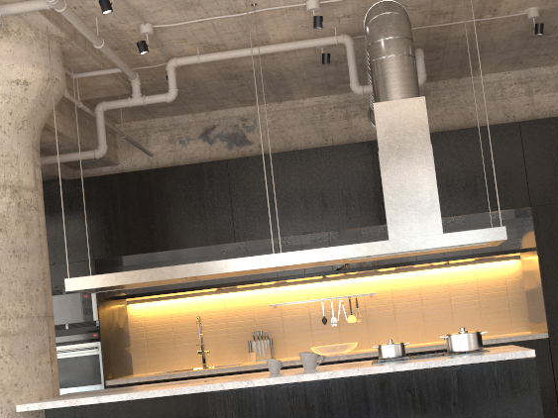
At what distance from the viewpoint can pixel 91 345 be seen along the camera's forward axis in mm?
8793

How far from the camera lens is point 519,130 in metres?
8.56

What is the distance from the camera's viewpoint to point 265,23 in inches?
290

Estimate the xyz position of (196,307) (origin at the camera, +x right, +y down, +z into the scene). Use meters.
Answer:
(-0.91, 1.10, 9.74)

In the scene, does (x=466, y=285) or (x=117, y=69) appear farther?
(x=466, y=285)

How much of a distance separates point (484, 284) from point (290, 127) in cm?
275

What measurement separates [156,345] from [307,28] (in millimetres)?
4071

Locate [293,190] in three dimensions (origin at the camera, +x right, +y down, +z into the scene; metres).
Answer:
(0.15, -0.18, 8.75)

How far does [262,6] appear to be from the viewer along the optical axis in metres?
6.98

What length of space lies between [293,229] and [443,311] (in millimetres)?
1998

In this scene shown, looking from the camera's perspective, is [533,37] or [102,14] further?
[533,37]

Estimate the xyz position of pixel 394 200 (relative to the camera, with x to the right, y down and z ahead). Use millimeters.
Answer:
(814, -58, 6153)

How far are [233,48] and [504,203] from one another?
2997 millimetres

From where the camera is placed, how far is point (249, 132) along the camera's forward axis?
391 inches

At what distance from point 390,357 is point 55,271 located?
4075 millimetres

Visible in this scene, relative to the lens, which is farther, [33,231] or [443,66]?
[443,66]

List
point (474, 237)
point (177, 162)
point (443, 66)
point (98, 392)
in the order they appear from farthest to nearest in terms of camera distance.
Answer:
point (177, 162)
point (443, 66)
point (98, 392)
point (474, 237)

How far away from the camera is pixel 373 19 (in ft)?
21.2

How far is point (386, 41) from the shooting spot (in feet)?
20.8

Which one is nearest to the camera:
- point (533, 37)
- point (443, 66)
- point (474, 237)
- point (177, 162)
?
point (474, 237)

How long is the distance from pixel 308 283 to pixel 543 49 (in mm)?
3470

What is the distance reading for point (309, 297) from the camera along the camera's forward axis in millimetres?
9609

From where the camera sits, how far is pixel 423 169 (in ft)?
20.2
